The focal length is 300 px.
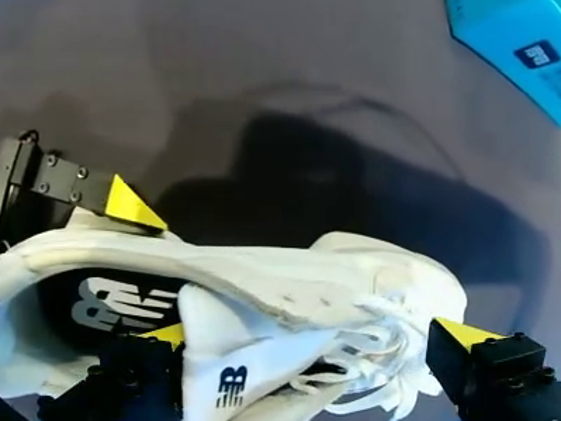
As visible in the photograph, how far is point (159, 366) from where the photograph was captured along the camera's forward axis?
0.07 metres

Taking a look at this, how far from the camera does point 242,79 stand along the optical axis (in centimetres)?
19.4

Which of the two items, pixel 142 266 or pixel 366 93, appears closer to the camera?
pixel 142 266

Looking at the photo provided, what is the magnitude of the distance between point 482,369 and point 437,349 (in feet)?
0.11

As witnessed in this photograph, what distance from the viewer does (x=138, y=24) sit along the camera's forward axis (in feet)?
0.56

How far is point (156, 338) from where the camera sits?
8.5cm

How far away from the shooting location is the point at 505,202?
283mm

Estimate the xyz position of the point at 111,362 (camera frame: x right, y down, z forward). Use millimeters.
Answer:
(-51, 43, 67)

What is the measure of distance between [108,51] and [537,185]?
1.754 ft

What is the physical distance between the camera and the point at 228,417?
8.4 centimetres

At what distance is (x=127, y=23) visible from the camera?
16.7 centimetres

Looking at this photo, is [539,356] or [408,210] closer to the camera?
[539,356]

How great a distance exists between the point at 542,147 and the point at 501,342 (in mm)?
459

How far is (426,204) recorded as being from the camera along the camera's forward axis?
0.24 meters

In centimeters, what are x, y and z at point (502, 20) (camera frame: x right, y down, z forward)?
(23.4, -21.5, 20.6)

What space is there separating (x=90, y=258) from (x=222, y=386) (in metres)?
0.07

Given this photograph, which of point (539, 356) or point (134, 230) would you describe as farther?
point (134, 230)
